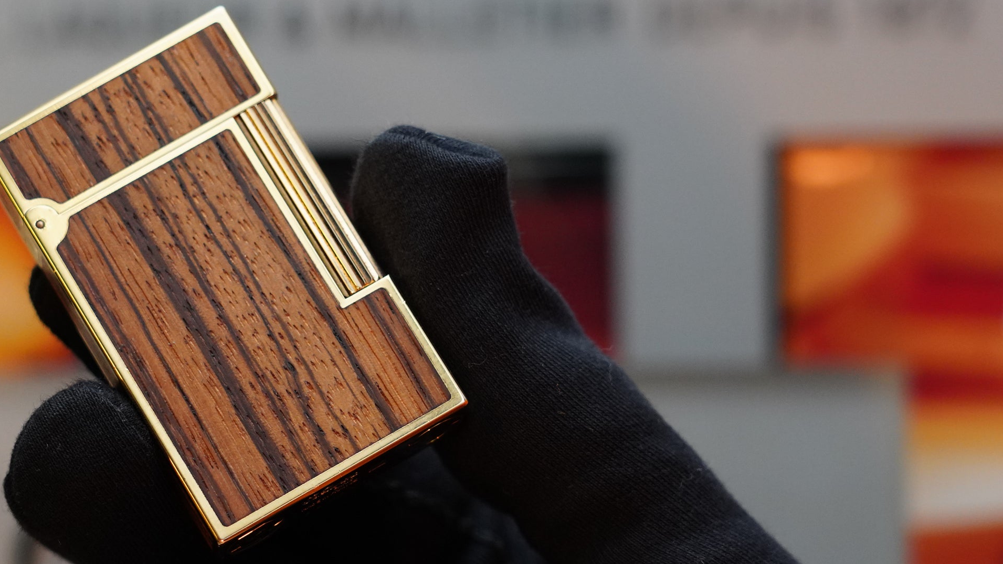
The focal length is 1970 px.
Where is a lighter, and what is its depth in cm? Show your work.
Location: (219, 277)
Endpoints: (91, 79), (351, 476)
Size in the image = sqrt((351 - 91)^2 + (476 - 79)^2) = 475 px
True size ≈ 6.2 cm
Depth = focal length * true size / size in the image = 1970 * 6.2 / 475 = 25.7 cm
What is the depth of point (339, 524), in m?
0.299
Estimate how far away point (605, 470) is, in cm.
26.4
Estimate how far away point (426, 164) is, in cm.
27.0
